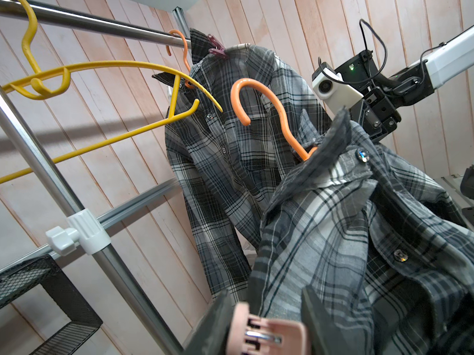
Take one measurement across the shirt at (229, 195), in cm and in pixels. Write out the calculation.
Actual span ~ 51.0 cm
Edge pixels: (207, 280), (267, 49)
Apparent span = sqrt((267 - 207)**2 + (280 - 49)**2) = 239 px
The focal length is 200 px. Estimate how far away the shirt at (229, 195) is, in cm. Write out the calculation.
Depth = focal length * actual span / apparent span = 200 * 51.0 / 239 = 42.7 cm
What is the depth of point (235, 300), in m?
0.498
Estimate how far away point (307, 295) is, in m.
0.084
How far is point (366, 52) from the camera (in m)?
0.344
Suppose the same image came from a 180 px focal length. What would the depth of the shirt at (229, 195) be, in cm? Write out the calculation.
Depth = focal length * actual span / apparent span = 180 * 51.0 / 239 = 38.4 cm
